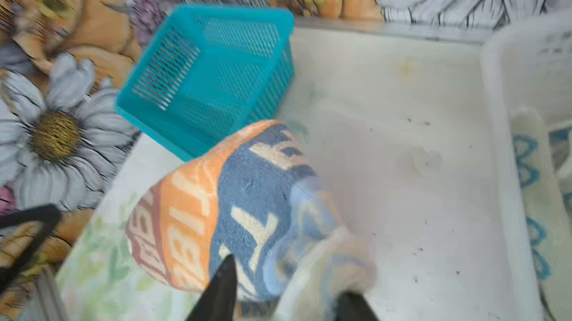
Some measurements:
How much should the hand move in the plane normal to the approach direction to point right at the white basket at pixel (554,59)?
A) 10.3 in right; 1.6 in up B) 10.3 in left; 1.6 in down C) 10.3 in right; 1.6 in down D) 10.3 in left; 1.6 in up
A
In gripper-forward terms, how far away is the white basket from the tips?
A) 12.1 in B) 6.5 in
B
